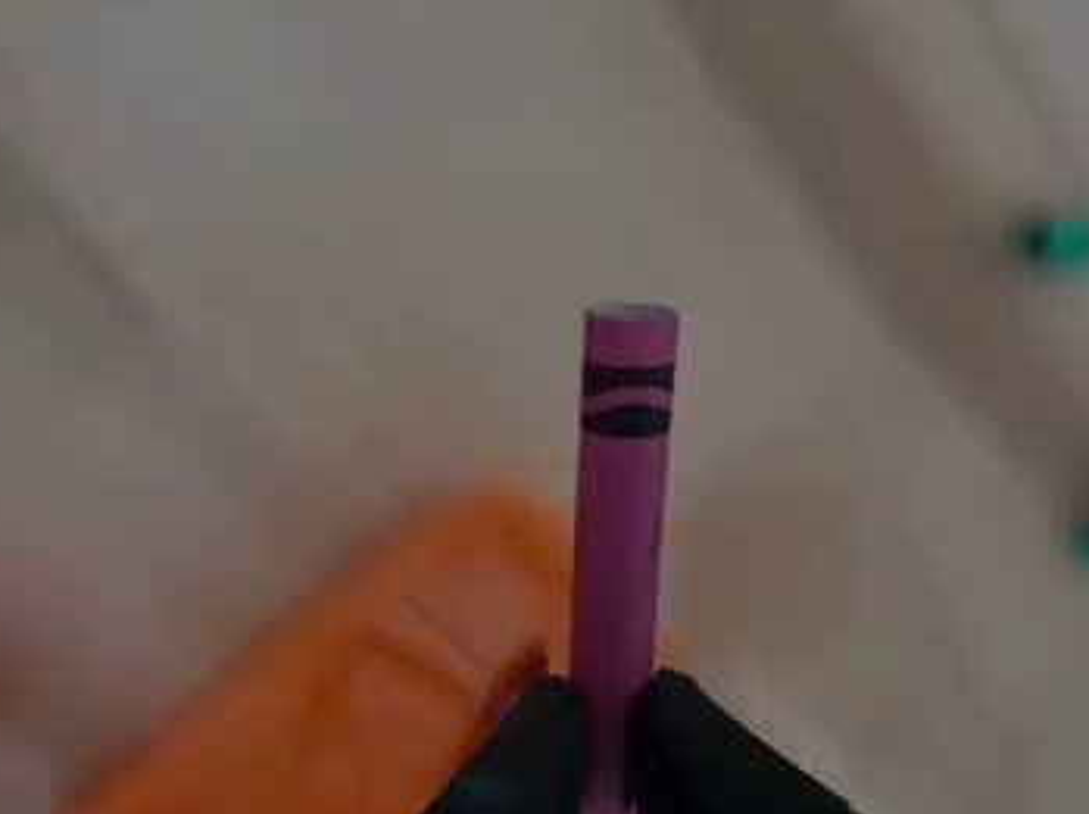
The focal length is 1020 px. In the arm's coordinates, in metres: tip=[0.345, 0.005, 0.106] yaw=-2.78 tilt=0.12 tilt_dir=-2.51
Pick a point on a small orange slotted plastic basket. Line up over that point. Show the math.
Small orange slotted plastic basket: at (288, 778)
Going straight down, the gripper lands at: (501, 454)
Gap right in the picture ≈ -0.049 m
Gap up in the picture ≈ -0.073 m
Picture right, in the arm's axes = (cos(yaw), sin(yaw)) = (cos(-2.78), sin(-2.78)) = (-0.935, -0.354)
Picture up, in the arm's axes = (-sin(yaw), cos(yaw)) = (0.354, -0.935)
Move = gap right · picture right + gap up · picture up = -0.049 · (-0.935, -0.354) + (-0.073) · (0.354, -0.935) = (0.020, 0.086) m
Goal = tip + move = (0.345, 0.005) + (0.020, 0.086) = (0.365, 0.091) m
Length of the move = √(0.020² + 0.086²) = 0.088 m
Lined up already (within 0.02 m)? 0.088 ≥ 0.02, so no
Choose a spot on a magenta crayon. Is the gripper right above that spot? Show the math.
Magenta crayon: at (628, 329)
Going straight down, the gripper lands at: (501, 454)
Gap right in the picture ≈ -0.002 m
Gap up in the picture ≈ 0.042 m
Picture right, in the arm's axes = (cos(yaw), sin(yaw)) = (cos(-2.78), sin(-2.78)) = (-0.935, -0.354)
Picture up, in the arm's axes = (-sin(yaw), cos(yaw)) = (0.354, -0.935)
Move = gap right · picture right + gap up · picture up = -0.002 · (-0.935, -0.354) + 0.042 · (0.354, -0.935) = (0.017, -0.039) m
Goal = tip + move = (0.345, 0.005) + (0.017, -0.039) = (0.362, -0.034) m
Length of the move = √(0.017² + (-0.039)²) = 0.043 m
Lined up (within 0.02 m)? 0.043 ≥ 0.02, so no
